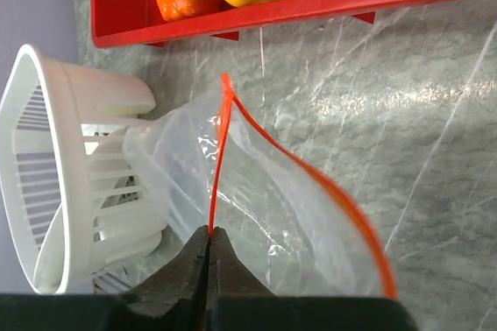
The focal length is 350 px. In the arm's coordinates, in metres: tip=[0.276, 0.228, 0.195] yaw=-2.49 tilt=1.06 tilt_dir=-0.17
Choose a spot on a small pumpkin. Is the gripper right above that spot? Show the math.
Small pumpkin: at (180, 2)
Spot straight below the gripper: (401, 190)
Gap right in the image ~ -0.207 m
Gap up in the image ~ 0.174 m
Image right, in the arm's axes = (cos(yaw), sin(yaw)) = (cos(-2.49), sin(-2.49)) = (-0.795, -0.606)
Image up, in the arm's axes = (-sin(yaw), cos(yaw)) = (0.606, -0.795)
Move = gap right * image right + gap up * image up = -0.207 * (-0.795, -0.606) + 0.174 * (0.606, -0.795) = (0.270, -0.013) m
Target = tip + move = (0.276, 0.228) + (0.270, -0.013) = (0.546, 0.215) m
Length of the move = sqrt(0.270**2 + (-0.013)**2) = 0.270 m
Lined up (within 0.02 m)? 0.270 >= 0.02, so no
